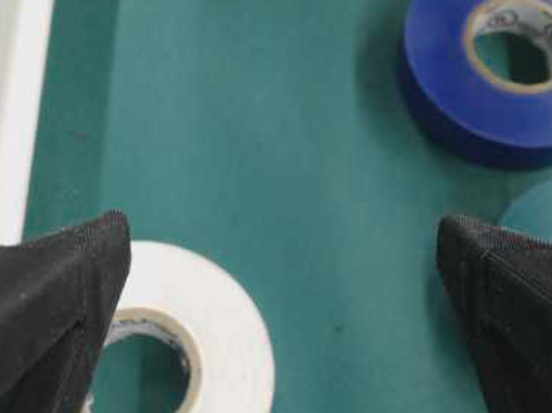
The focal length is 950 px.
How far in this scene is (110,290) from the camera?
15.6cm

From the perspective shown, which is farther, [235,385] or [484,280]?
[235,385]

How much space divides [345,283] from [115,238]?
0.458ft

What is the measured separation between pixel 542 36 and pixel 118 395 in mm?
180

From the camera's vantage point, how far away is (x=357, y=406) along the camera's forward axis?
0.27 m

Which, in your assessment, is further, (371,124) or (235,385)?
(371,124)

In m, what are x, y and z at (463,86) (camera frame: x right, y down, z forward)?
(0.059, -0.037, 0.296)

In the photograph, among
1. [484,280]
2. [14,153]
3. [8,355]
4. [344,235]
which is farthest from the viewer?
[344,235]

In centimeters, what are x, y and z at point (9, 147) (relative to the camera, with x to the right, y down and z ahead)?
(-7.0, -1.5, 24.7)

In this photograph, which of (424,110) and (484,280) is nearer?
(484,280)

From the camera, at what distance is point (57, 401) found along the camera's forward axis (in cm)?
13.5

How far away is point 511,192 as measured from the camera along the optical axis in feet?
0.99

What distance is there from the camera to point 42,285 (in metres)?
0.12

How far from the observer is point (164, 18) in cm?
31.8

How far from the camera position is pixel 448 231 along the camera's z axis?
0.535ft

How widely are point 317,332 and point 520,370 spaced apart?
14.7 cm

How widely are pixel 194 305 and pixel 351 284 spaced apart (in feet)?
0.17

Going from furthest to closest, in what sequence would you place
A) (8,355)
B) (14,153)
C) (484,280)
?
(14,153), (484,280), (8,355)

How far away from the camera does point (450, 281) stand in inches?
6.44

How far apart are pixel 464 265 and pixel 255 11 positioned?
190mm

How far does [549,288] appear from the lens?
11.8 cm

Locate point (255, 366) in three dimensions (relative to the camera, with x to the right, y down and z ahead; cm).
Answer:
(-0.6, 4.3, 25.7)

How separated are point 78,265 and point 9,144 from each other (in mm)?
120
